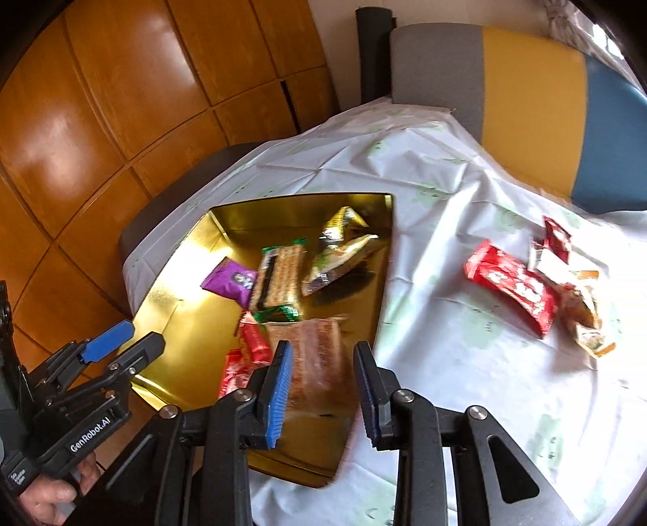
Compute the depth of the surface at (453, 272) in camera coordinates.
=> I'd estimate 23.5 cm.
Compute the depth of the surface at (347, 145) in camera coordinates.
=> I'd estimate 45.6 cm.
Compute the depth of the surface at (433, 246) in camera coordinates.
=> I'd estimate 25.4 cm.
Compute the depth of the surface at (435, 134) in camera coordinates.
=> I'd estimate 42.0 cm.
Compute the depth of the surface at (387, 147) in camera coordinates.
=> I'd estimate 40.6 cm.
